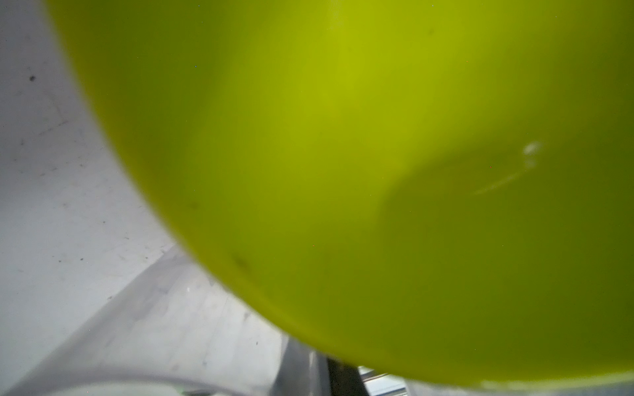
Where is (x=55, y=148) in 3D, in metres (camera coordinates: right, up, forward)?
(-0.131, 0.021, 0.112)

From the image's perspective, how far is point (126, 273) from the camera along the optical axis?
139mm

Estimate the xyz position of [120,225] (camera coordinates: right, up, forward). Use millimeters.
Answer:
(-112, -18, 128)

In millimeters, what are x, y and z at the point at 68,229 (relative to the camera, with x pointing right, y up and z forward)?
(-142, -20, 128)

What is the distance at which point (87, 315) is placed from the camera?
150 mm

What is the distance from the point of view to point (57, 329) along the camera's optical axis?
0.153 metres

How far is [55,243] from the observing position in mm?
130

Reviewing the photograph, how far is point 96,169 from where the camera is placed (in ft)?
0.380

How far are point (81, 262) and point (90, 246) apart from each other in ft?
0.047

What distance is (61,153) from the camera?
11.3cm

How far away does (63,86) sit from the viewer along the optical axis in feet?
0.336

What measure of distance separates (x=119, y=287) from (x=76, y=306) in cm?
3.5

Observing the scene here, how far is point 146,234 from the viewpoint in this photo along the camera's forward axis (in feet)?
0.427

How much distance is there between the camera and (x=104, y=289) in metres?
0.143

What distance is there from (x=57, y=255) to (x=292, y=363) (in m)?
0.162

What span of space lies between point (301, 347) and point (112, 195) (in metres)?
0.126
